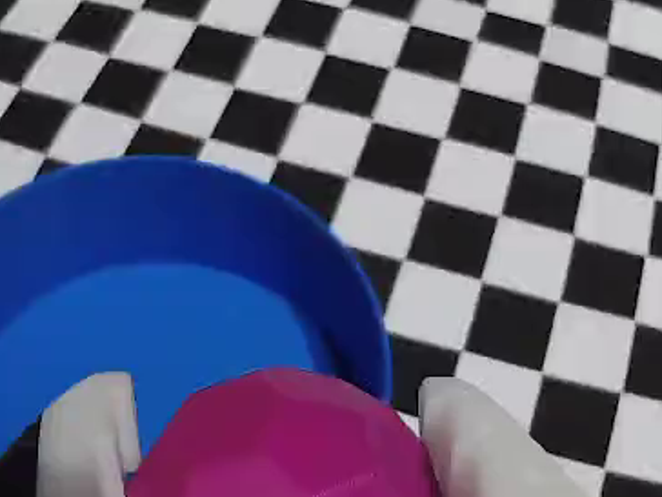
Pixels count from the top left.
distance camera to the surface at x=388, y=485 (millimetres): 105
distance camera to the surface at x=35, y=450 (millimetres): 104
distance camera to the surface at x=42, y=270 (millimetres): 234
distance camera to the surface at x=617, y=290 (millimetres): 245
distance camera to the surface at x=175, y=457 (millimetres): 109
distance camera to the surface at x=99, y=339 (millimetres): 236
